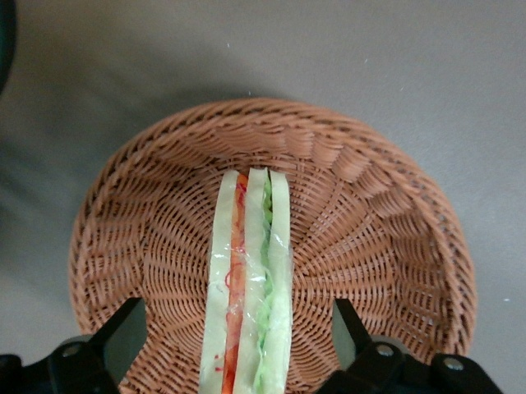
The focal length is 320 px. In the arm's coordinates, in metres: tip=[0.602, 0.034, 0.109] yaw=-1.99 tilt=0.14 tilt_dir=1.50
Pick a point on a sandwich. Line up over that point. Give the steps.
Sandwich: at (245, 355)
Where the gripper would land: (251, 277)
Offset right in the picture ≈ 0.000 m
Offset up in the picture ≈ -0.034 m
Picture right, in the arm's axes = (cos(yaw), sin(yaw)) = (cos(-1.99), sin(-1.99)) = (-0.407, -0.913)
Picture up, in the arm's axes = (-sin(yaw), cos(yaw)) = (0.913, -0.407)
Move = offset right × picture right + offset up × picture up = 0.000 × (-0.407, -0.913) + (-0.034) × (0.913, -0.407) = (-0.031, 0.014) m
New position = tip + move = (0.602, 0.034) + (-0.031, 0.014) = (0.571, 0.048) m
Length of the move = √((-0.031)² + 0.014²) = 0.034 m
Lined up already (within 0.02 m)? 0.034 ≥ 0.02, so no
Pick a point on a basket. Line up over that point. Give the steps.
Basket: at (379, 242)
Where the gripper would land: (251, 277)
Offset right in the picture ≈ 0.090 m
Offset up in the picture ≈ 0.000 m
Picture right, in the arm's axes = (cos(yaw), sin(yaw)) = (cos(-1.99), sin(-1.99)) = (-0.407, -0.913)
Picture up, in the arm's axes = (-sin(yaw), cos(yaw)) = (0.913, -0.407)
Move = offset right × picture right + offset up × picture up = 0.090 × (-0.407, -0.913) + 0.000 × (0.913, -0.407) = (-0.037, -0.082) m
New position = tip + move = (0.602, 0.034) + (-0.037, -0.082) = (0.565, -0.048) m
Length of the move = √((-0.037)² + (-0.082)²) = 0.090 m
Lined up already (within 0.02 m)? 0.090 ≥ 0.02, so no
